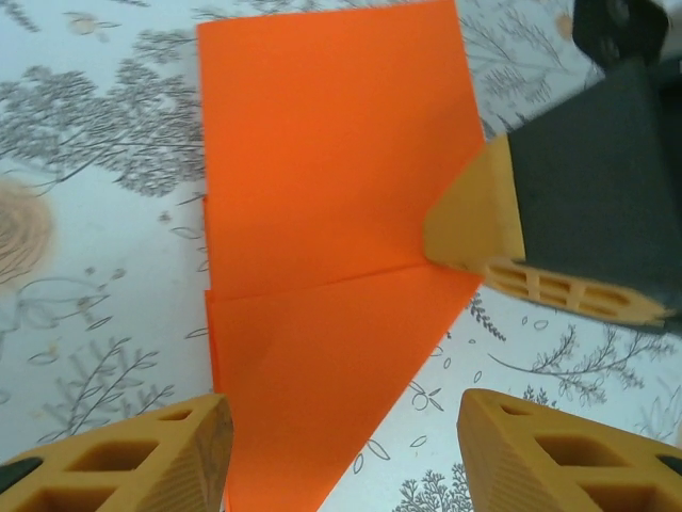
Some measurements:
How far should I advance the hand so its fingertips are level with the orange paper @ (330, 213)?
~71 mm
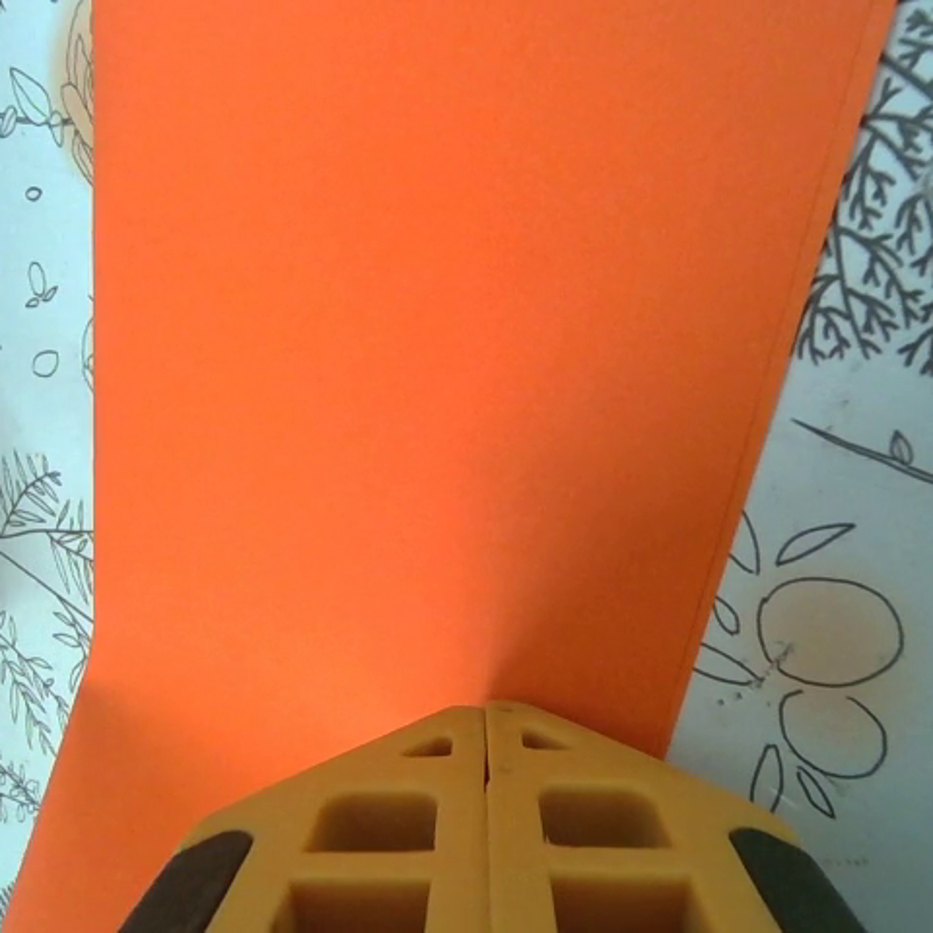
How far should I advance the hand so its fingertips are level with the sheet @ (448, 331)?
~14 mm
